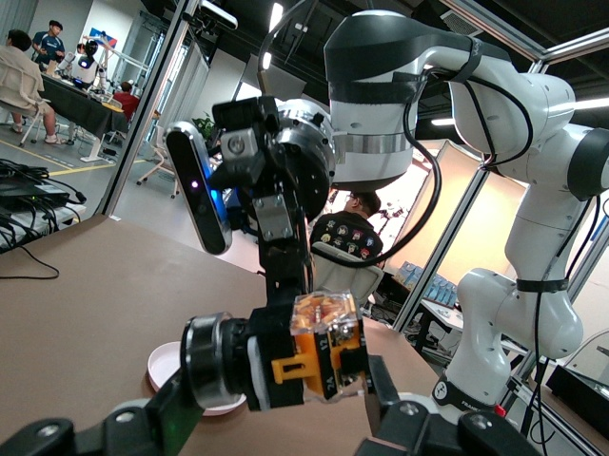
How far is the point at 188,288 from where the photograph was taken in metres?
0.98

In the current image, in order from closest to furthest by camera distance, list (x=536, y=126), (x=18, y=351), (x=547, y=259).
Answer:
(x=536, y=126) < (x=18, y=351) < (x=547, y=259)

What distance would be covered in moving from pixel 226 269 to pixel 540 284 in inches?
36.80

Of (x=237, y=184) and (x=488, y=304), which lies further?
(x=488, y=304)

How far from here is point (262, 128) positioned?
0.804ft

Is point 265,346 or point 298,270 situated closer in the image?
point 265,346

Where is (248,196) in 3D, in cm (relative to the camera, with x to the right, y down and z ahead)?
(-4.3, -2.6, 26.8)

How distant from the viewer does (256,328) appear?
13.9cm

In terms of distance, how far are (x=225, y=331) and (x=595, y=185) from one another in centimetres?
58.5

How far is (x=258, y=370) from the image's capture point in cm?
13.4

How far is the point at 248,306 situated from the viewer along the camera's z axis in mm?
1043

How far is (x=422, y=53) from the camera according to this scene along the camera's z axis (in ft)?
1.27

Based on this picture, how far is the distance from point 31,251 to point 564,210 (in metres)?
1.05

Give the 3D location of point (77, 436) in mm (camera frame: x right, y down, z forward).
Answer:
(-67, 60, 106)

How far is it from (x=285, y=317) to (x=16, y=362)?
1.860ft

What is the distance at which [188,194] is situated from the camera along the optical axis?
262mm

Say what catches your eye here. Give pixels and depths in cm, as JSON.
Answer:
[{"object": "switch", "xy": [306, 359], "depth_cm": 13.4}]

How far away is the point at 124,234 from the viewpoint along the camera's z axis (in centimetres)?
113.9
